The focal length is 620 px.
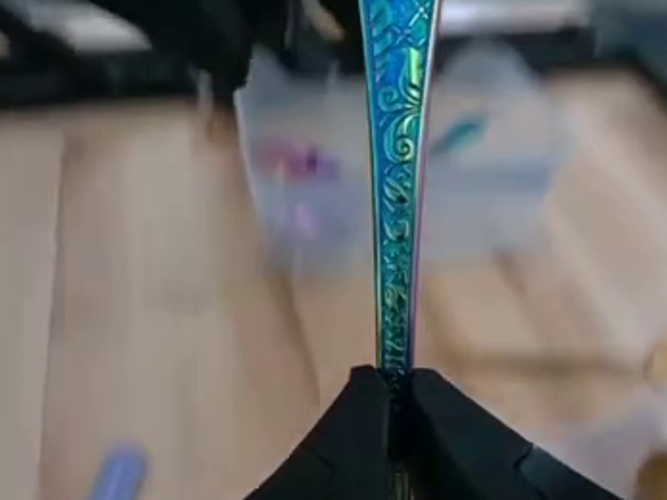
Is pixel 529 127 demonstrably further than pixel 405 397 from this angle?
Yes

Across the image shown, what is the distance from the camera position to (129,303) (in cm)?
36.3

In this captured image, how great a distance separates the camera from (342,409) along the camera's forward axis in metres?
0.09

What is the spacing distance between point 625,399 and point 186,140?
355 millimetres

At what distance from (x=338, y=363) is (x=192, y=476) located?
0.319 feet

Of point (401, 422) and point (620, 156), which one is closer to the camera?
point (401, 422)

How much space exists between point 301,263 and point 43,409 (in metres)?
0.17

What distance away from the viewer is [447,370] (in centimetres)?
34.1

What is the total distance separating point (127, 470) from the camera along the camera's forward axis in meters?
0.28

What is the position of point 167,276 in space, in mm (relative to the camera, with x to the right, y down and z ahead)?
(-101, 17, 381)

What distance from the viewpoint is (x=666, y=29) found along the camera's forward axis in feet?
8.68

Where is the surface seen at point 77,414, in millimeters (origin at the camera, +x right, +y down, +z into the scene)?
(-127, 82, 308)

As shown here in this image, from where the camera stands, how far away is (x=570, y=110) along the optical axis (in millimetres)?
558

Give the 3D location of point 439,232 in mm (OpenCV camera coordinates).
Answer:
(68, -11, 396)

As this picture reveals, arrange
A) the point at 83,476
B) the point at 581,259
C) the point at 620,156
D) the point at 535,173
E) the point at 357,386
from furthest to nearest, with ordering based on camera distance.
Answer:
the point at 620,156, the point at 581,259, the point at 535,173, the point at 83,476, the point at 357,386

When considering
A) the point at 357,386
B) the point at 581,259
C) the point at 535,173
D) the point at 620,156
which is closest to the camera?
the point at 357,386

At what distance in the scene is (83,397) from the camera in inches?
12.43

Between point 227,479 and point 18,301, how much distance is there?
6.64 inches

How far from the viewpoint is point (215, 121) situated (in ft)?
1.67

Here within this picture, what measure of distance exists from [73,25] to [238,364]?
0.43m

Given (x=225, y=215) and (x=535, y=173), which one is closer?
(x=535, y=173)

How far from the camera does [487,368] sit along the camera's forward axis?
344 millimetres

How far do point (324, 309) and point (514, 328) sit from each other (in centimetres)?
11.4
